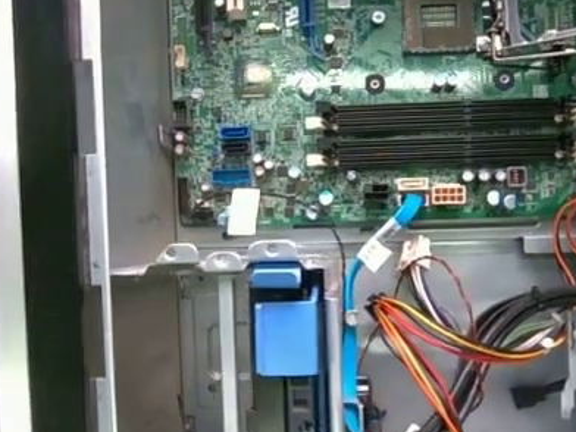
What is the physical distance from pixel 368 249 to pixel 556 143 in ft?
0.428

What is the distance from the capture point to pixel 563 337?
0.943ft

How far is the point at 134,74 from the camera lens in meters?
0.309

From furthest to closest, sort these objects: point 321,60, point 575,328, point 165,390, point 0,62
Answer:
point 0,62 → point 321,60 → point 165,390 → point 575,328

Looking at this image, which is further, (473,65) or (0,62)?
(0,62)

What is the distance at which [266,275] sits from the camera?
20.0cm

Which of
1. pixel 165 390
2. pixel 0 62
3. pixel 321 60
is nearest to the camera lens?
pixel 165 390

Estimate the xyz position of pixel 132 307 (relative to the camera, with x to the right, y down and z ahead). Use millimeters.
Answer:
(-75, 45, 288)

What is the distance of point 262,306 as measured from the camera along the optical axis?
0.204 m

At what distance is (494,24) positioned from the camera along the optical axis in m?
0.335

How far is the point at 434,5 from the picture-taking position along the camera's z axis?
0.341m

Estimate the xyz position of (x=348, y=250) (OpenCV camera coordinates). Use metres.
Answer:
(0.037, 0.021, 0.350)

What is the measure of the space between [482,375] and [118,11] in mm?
258

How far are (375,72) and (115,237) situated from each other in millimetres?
176

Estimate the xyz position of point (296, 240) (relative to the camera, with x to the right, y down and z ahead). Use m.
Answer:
(0.005, 0.015, 0.353)

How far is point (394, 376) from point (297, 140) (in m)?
0.155

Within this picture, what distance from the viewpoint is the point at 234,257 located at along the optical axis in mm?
206

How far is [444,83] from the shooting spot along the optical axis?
1.098 ft

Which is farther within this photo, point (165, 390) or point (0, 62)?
point (0, 62)

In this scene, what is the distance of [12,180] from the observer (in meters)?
0.388

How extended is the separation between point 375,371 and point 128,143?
0.634 ft

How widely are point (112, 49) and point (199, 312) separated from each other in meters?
0.162

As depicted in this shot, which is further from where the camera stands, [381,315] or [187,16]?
[187,16]
